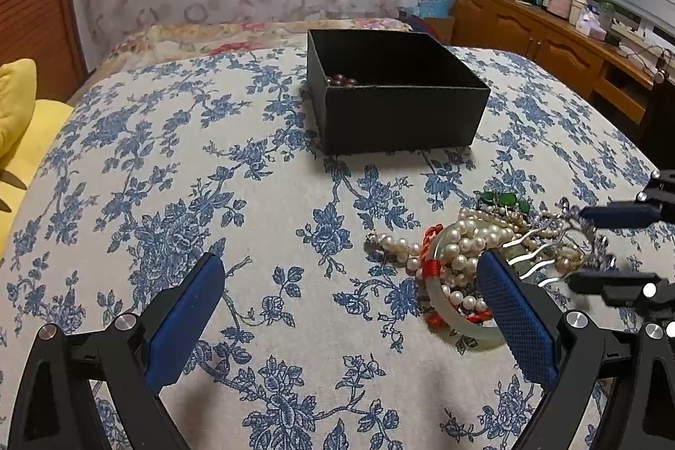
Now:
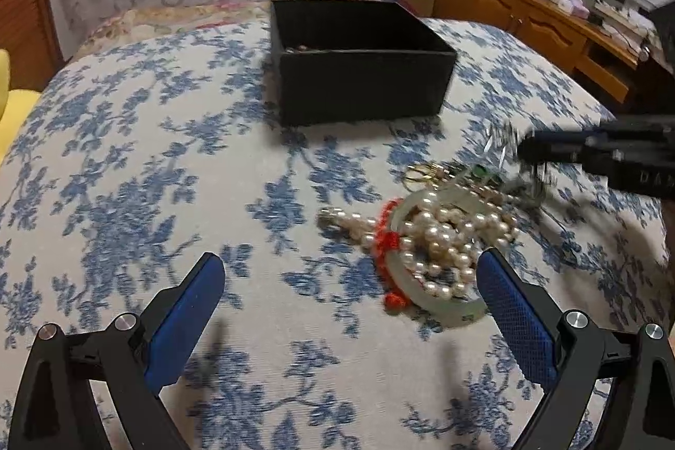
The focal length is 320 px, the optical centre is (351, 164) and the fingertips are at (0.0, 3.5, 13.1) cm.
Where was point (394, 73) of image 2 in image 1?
[432, 107]
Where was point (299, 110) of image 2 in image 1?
[342, 141]
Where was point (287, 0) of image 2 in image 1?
[321, 28]
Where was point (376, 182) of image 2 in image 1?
[415, 210]
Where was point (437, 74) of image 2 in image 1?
[471, 109]
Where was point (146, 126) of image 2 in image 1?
[189, 148]
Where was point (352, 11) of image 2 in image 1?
[387, 43]
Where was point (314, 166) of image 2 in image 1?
[358, 193]
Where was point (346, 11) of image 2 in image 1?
[382, 43]
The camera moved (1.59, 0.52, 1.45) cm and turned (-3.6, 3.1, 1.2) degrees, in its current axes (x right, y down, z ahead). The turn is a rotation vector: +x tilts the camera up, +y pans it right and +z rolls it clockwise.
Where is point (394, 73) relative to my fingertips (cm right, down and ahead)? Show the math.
In image 1: (432, 107)
Lens distortion: too large to triangulate
Estimated depth ≈ 21.0 cm
Right of the camera ≈ 3.0 cm
Down from the camera ≈ -6.2 cm
Offset = (right, down, depth) - fingertips = (3.0, -6.2, 21.0) - (0.0, 3.5, 13.1) = (3.0, -9.7, 7.9) cm
Between the fingers? no
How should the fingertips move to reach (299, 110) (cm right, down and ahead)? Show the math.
In image 1: (342, 141)
Lens distortion: small
Without the rotation = (342, 141) rotated by (3.6, -3.1, -1.2) degrees = (324, 121)
Disparity in x = 324 - 299 = 25 px
Pixels from centre = 324 - 351 = -27 px
Depth = (focal length * move right - pixels from centre * move ahead) / disparity = (320 * 1.59 - (-27) * 1.45) / 25 = (508.8 - (-39.15)) / 25 = 547.95 / 25 = 21.9 cm
Right of the camera = (x - centre x) * depth / focal length = (299 - 351) * 21.9 / 320 = -3.6 cm
Down from the camera = (y - centre y) * depth / focal length = (110 - 164) * 21.9 / 320 = -3.7 cm
Offset = (right, down, depth) - fingertips = (-3.6, -3.7, 21.9) - (0.0, 3.5, 13.1) = (-3.6, -7.2, 8.8) cm
Between the fingers? no
